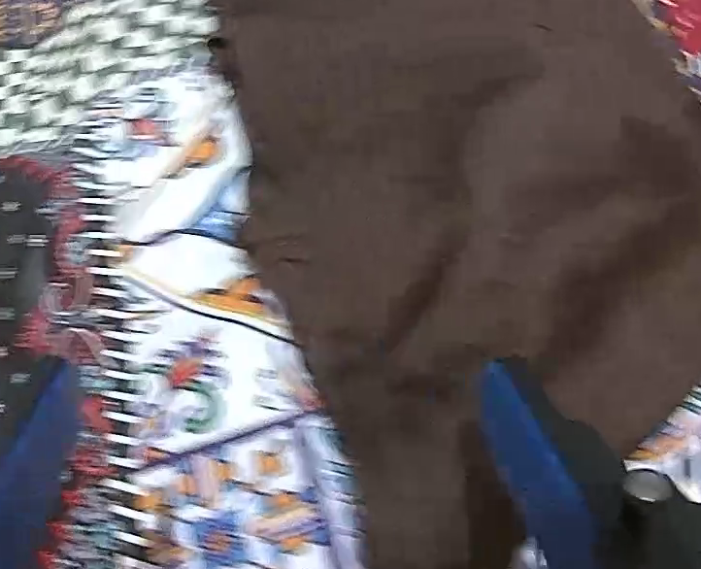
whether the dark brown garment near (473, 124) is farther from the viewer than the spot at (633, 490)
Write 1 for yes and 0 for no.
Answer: 1
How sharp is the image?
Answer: The image is rather blurry, with fine details smeared.
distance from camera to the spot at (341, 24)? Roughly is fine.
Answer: That's 12in.
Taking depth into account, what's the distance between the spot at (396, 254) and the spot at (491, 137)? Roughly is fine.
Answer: 3in
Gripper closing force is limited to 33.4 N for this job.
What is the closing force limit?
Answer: 33.4 N
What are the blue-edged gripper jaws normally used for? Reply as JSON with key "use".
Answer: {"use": "grasping and holding objects"}
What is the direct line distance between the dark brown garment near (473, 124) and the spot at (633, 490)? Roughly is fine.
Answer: Somewhere around 8in.
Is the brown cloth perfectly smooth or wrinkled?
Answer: Slightly wrinkled
